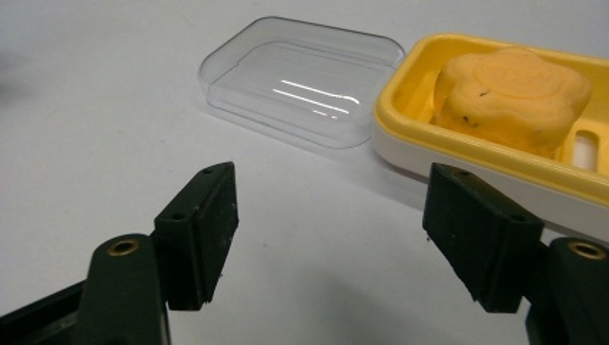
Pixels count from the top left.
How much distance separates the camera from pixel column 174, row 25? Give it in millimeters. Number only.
312

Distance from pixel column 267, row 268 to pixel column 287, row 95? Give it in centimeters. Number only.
12.7

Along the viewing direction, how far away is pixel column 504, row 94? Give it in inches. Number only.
5.3

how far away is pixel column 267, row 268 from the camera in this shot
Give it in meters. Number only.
0.143

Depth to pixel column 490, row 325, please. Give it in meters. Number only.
0.120

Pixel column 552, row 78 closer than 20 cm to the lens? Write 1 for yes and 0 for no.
1

